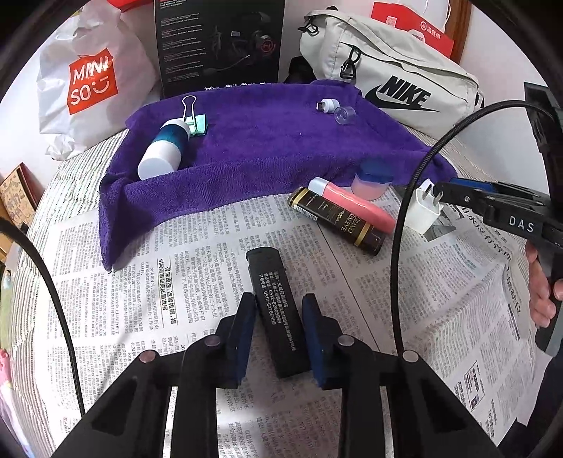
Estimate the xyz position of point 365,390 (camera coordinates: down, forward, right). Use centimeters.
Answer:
(4.3, 5.0, 2.6)

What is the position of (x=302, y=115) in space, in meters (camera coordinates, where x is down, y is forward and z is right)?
(-0.183, 0.264, 0.034)

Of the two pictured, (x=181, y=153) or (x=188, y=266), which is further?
(x=181, y=153)

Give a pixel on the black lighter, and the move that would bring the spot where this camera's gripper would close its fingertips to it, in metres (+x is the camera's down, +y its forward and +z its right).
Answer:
[276, 310], offset (0.000, -0.019, -0.001)

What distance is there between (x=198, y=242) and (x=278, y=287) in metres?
0.069

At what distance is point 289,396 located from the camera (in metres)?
0.095

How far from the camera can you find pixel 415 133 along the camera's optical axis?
302mm

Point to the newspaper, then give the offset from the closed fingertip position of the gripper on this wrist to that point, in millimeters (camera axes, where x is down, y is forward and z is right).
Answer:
(169, 282), offset (-10, -1, -72)

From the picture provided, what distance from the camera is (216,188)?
150mm

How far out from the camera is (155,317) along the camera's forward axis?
11.5cm

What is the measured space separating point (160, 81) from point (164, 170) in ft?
0.866

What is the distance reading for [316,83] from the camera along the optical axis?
28.8 cm

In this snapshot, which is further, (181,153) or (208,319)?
(181,153)

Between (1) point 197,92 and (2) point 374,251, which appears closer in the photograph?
(2) point 374,251

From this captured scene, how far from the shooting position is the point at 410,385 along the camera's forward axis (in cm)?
4.8

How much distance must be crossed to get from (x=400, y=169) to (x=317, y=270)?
0.455 ft

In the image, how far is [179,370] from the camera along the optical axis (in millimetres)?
63

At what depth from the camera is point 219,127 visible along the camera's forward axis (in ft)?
0.760

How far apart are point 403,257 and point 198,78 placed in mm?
393
